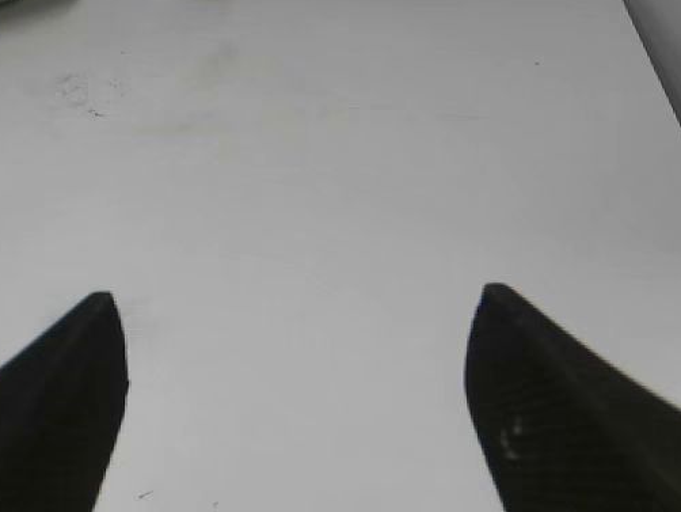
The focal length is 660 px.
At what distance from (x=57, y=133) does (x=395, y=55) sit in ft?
0.784

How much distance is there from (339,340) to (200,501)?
10.1cm

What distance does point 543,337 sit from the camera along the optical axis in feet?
0.333

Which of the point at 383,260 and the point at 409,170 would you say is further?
the point at 409,170

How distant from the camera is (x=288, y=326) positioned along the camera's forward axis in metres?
0.348

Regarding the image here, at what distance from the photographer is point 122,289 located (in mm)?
349

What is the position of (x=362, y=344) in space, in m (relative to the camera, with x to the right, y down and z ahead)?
(0.011, 0.045, 0.347)

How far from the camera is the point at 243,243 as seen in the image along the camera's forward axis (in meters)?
0.373

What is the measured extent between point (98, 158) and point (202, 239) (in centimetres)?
8.9

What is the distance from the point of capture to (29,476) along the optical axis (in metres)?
0.080

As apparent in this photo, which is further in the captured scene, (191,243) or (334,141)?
(334,141)

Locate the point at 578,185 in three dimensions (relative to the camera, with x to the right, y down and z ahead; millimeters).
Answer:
(148, -45, 424)

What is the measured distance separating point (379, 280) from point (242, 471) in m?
0.123

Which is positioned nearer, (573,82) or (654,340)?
(654,340)

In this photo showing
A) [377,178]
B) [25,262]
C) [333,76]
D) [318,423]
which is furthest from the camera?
[333,76]

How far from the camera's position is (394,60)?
0.475 m

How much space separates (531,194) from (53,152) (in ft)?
0.962

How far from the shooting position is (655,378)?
1.163 ft

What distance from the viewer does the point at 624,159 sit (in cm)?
44.0

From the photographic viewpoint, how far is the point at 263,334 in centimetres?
34.3

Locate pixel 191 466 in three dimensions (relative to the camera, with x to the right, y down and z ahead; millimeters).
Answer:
(-67, 94, 304)

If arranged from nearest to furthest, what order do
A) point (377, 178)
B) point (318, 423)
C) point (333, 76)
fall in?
1. point (318, 423)
2. point (377, 178)
3. point (333, 76)
